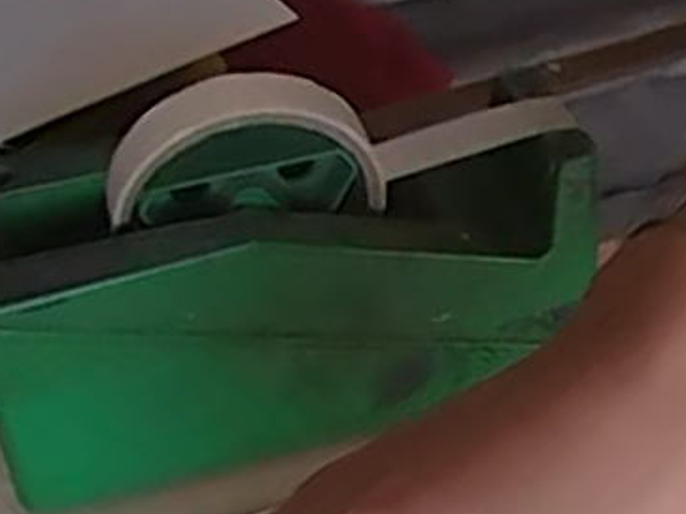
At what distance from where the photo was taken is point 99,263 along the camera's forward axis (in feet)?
1.16

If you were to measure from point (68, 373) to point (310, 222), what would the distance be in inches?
3.34

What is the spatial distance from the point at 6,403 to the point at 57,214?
6.1 centimetres

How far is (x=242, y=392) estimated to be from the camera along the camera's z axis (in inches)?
15.32

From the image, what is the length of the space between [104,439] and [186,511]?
38mm

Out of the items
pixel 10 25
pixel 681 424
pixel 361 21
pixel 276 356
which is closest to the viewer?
pixel 681 424

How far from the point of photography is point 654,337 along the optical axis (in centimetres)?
26.7

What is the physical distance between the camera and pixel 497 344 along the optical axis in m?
0.41

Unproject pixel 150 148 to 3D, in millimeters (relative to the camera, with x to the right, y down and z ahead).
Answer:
(-56, -32, 360)

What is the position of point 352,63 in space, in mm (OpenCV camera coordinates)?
(5, -109, 698)

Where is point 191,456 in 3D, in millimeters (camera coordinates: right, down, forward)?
(-49, 64, 400)

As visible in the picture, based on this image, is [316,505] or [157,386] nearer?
[316,505]

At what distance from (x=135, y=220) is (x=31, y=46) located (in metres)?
0.60

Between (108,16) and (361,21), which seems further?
(108,16)

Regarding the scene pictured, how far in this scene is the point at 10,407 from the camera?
0.36 meters

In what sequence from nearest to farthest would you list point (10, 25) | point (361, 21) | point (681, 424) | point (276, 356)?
point (681, 424) → point (276, 356) → point (361, 21) → point (10, 25)

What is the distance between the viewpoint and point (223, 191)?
0.37 meters

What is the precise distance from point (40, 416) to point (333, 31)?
388 mm

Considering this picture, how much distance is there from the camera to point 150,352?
0.37 m

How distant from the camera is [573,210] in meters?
0.39

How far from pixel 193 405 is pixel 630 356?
164 mm

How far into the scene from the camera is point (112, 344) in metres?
0.36

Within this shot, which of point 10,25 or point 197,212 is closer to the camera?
point 197,212
